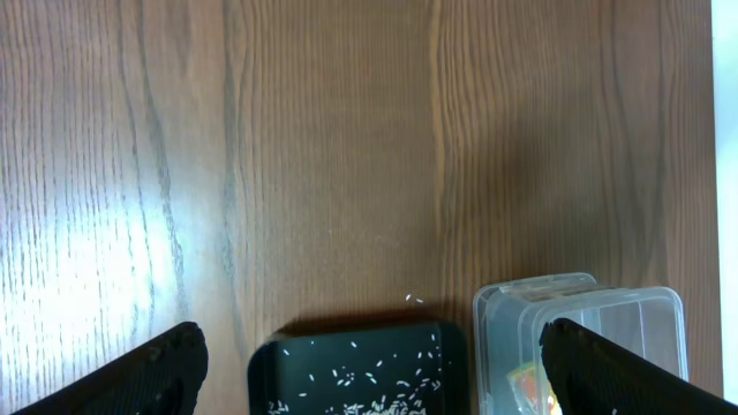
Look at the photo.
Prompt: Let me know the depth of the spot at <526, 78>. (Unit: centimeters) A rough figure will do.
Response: 39 cm

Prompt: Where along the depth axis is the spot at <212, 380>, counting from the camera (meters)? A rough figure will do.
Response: 0.33 m

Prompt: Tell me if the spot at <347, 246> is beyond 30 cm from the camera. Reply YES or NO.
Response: YES

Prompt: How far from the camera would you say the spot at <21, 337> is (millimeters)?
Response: 300 mm

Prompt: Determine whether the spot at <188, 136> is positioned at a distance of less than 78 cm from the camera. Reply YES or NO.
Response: YES

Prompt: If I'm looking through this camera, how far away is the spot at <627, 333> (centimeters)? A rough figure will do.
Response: 34 cm

